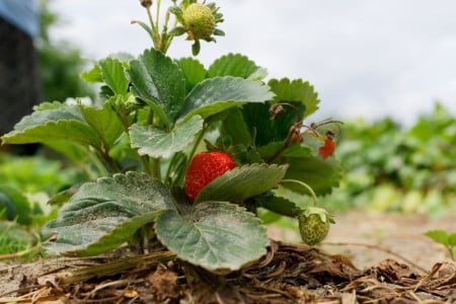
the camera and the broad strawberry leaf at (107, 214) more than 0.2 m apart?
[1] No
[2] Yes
2
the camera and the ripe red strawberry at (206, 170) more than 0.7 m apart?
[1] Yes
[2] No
2
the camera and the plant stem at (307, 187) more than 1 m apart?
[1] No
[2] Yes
1
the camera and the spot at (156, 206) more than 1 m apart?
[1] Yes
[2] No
2
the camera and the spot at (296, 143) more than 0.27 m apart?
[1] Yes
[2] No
1
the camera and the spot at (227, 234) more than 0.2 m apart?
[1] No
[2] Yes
2
